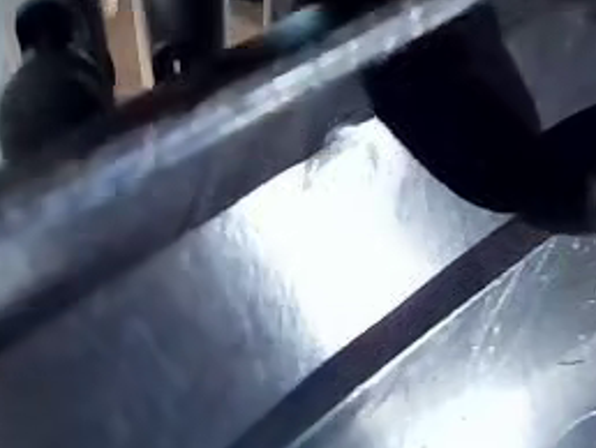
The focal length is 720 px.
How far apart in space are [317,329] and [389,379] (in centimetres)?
1.6

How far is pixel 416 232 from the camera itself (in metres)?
0.097

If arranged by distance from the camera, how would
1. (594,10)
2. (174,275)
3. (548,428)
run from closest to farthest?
(594,10) < (174,275) < (548,428)

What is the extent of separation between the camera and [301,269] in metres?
0.092

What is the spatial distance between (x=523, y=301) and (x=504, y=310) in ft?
0.049

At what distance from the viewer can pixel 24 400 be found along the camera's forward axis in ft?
0.246

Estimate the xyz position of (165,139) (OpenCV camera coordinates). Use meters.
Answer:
(-0.013, -0.008, 0.071)

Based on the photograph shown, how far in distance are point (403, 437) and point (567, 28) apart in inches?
3.04

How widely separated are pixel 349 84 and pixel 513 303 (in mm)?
85

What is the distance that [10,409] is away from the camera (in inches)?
2.92

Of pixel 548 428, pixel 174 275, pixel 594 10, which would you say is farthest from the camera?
pixel 548 428

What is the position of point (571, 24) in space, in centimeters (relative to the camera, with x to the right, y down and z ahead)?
(3.4, -2.4, 9.7)

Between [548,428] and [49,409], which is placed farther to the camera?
[548,428]

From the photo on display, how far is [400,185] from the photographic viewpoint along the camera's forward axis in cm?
9.6

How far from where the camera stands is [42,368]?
0.075 meters

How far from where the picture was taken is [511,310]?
0.499ft

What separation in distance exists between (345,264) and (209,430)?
28 millimetres

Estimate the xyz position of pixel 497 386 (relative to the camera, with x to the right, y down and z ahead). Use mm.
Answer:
(43, 35, 155)

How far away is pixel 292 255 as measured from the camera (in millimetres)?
90

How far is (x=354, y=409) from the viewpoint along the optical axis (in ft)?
0.340

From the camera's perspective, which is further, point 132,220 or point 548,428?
point 548,428

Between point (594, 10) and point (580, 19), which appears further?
point (580, 19)
